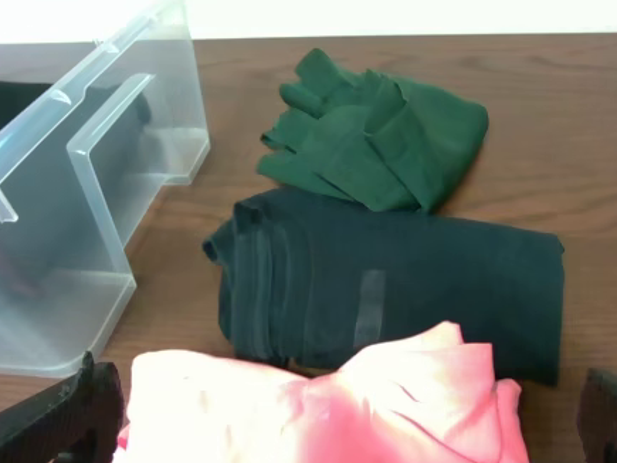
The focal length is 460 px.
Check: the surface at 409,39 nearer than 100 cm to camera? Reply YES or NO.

YES

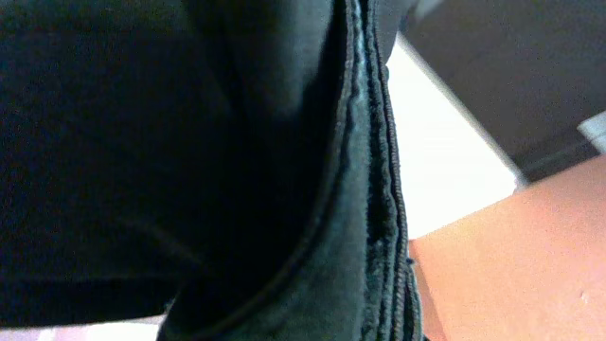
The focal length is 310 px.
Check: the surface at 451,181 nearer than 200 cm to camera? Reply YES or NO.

YES

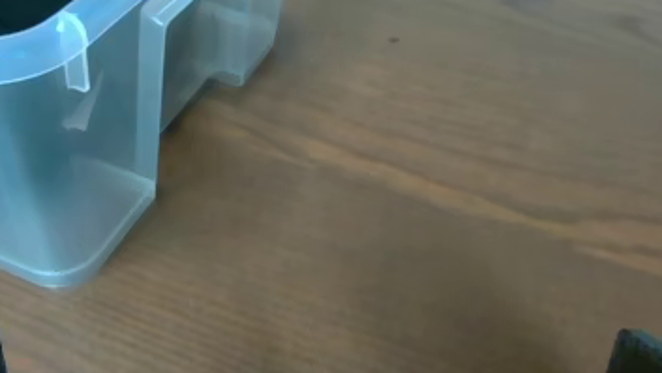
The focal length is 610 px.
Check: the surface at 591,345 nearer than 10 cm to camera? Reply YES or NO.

NO

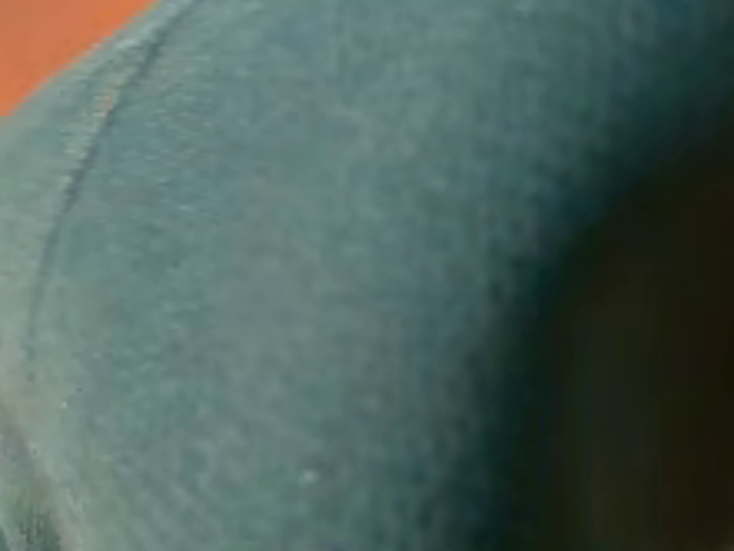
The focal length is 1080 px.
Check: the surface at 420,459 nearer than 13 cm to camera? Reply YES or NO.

YES

